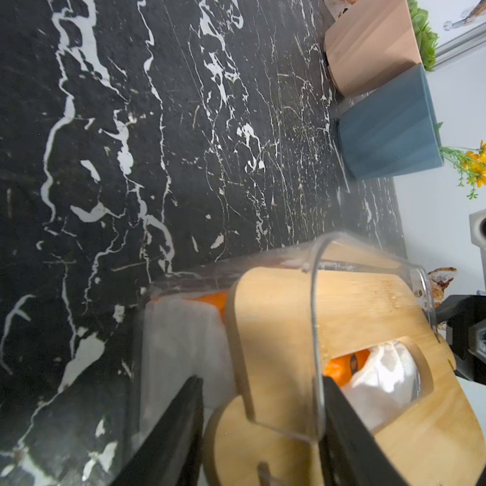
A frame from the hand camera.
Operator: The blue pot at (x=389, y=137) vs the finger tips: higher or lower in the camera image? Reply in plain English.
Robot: The blue pot at (x=389, y=137) is higher in the camera image.
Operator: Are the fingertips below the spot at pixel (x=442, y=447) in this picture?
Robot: No.
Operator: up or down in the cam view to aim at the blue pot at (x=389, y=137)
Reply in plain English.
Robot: In the wrist camera frame, the gripper points at the blue pot by going up.
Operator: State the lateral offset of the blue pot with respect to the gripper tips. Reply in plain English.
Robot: For the fingers to line up with the blue pot, the hand should shift 17.0 cm right.
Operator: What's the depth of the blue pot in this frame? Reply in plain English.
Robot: The z-distance from the camera to the blue pot is 36.5 cm.
